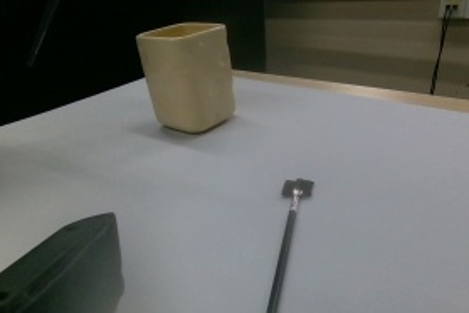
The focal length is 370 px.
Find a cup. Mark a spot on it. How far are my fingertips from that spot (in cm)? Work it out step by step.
Where the fingertips would meet: pixel (292, 222), depth ≈ 11.2 cm
Cup: pixel (184, 49), depth ≈ 38.0 cm
Ahead = object depth − fingertip depth = 38.0 − 11.2 = 26.8 cm
Right of the fingertips ≈ -9.2 cm
Down from the fingertips ≈ -16.5 cm
Straight-line distance = √(ahead² + right² + down²) = √(26.8² + (-9.2)² + (-16.5)²) = 32.8 cm
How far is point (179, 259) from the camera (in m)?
0.259
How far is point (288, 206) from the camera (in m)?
0.301
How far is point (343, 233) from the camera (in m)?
0.265
